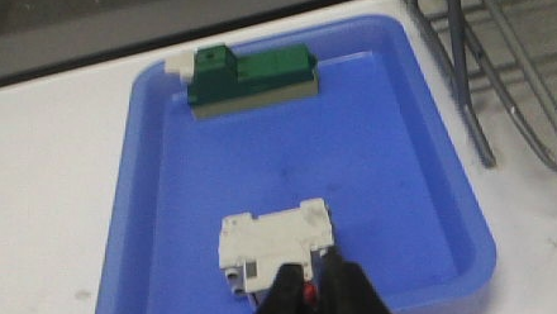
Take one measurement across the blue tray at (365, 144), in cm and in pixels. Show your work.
True span ≈ 25.7 cm
Edge pixels: (111, 220), (452, 149)
Apparent span = √((452 − 111)² + (220 − 149)²) = 348 px
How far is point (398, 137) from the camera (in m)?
0.514
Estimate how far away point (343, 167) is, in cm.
50.0
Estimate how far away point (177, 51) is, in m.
0.677
